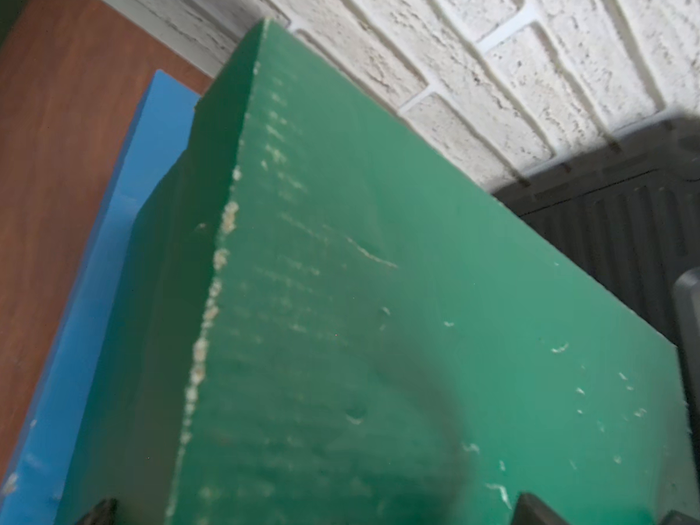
Q1. Does the black hard case at (x=618, y=229) appear on the left or right relative to the tool tip?
A1. From what I can see, right.

Q2. side-to-side offset of the bright blue shoebox at (x=110, y=264) from fingertips
Report lengths in cm. Roughly is fine.
A2. 9 centimeters left, roughly.

Q3. The bright blue shoebox at (x=110, y=264): how far in front of the fingers, along the direction the hand points, in cm? Roughly is fine.
A3. Approx. 9 centimeters.

Q4. In gripper-forward terms, how far away is the black hard case at (x=618, y=229) from the tips, in cm? Roughly is fine.
A4. 30 centimeters along the approach axis.

Q5. gripper cam: up or down to line up with the bright blue shoebox at (x=110, y=264)?
A5. Up in the wrist-cam view.

